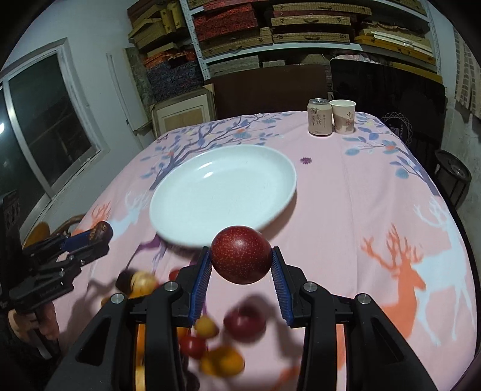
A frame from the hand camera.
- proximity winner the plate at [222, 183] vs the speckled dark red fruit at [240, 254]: The speckled dark red fruit
